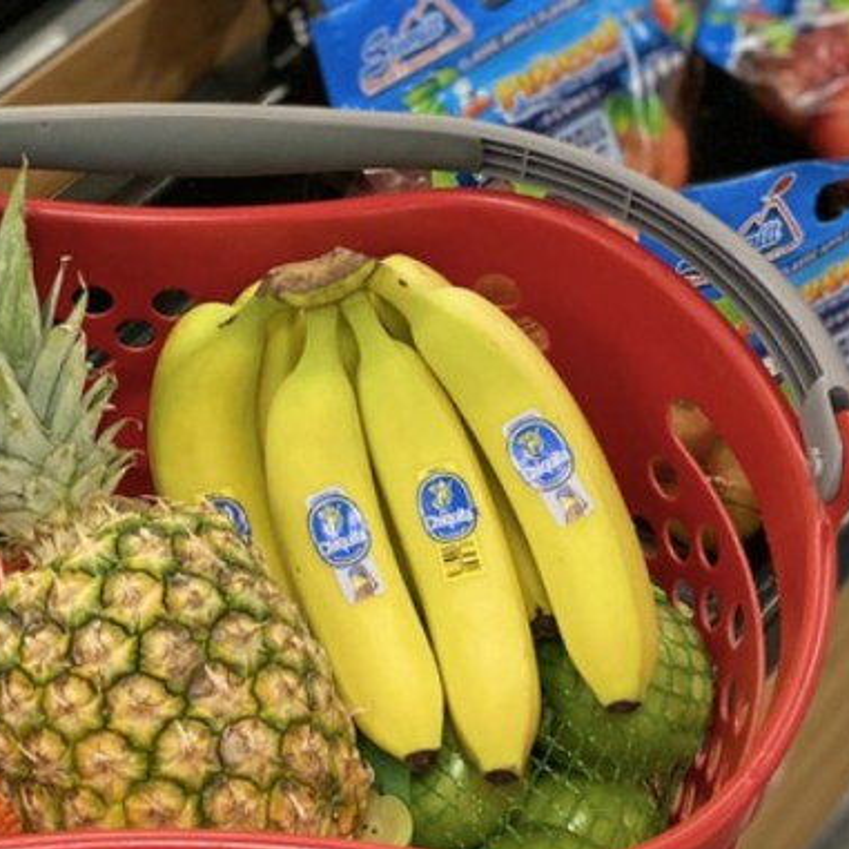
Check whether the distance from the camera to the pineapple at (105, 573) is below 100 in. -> Yes.
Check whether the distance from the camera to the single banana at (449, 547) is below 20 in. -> No.
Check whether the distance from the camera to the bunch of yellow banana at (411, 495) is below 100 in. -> Yes.
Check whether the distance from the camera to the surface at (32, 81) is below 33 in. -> No.
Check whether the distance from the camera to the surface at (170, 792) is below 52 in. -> Yes.
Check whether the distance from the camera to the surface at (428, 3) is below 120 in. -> Yes.
